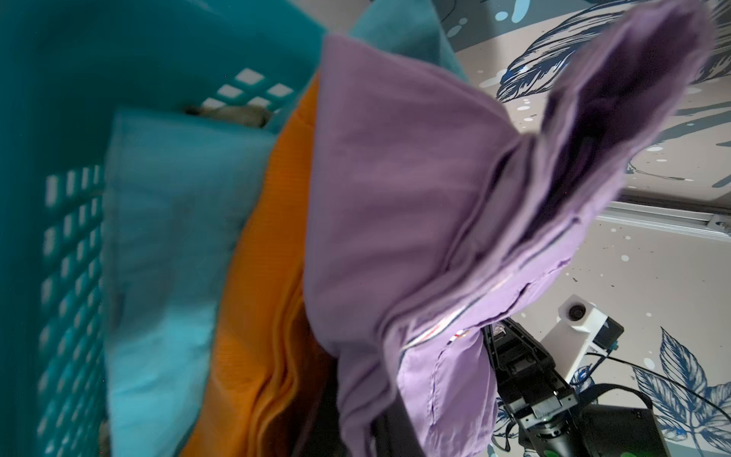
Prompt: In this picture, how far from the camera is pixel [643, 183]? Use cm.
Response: Its depth is about 53.9 cm.

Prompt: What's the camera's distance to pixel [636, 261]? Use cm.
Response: Close to 58.8 cm.

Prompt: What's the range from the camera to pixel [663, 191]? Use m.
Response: 0.534 m or so.

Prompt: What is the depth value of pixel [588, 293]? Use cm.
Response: About 63.4 cm.

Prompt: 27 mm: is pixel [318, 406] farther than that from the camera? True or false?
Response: true

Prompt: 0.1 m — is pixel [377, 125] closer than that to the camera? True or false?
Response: true

